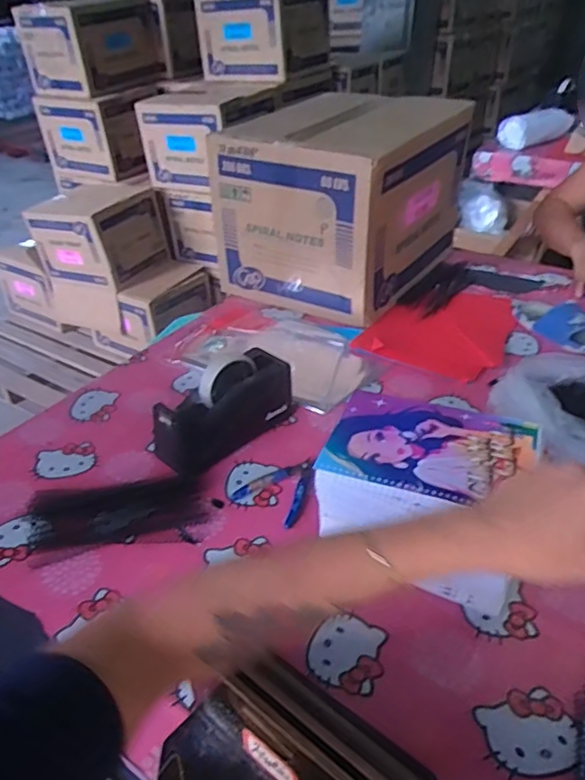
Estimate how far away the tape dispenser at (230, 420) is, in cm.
77.5
